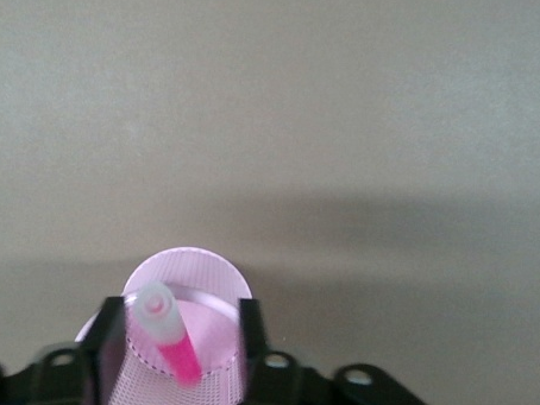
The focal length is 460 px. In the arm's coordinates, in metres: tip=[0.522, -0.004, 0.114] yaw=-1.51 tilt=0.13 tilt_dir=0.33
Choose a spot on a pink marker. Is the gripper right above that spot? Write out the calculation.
Pink marker: pixel (154, 308)
Spot straight below the gripper: (187, 319)
Offset right in the image ≈ -0.013 m
Offset up in the image ≈ 0.008 m
Image right, in the arm's axes = (cos(yaw), sin(yaw)) = (cos(-1.51), sin(-1.51)) = (0.061, -0.998)
Image up, in the arm's axes = (-sin(yaw), cos(yaw)) = (0.998, 0.061)
Move = offset right × image right + offset up × image up = -0.013 × (0.061, -0.998) + 0.008 × (0.998, 0.061) = (0.007, 0.013) m
Target = tip + move = (0.522, -0.004) + (0.007, 0.013) = (0.529, 0.009) m
Distance to move = √(0.007² + 0.013²) = 0.015 m
Lined up (within 0.02 m)? 0.015 < 0.02, so yes
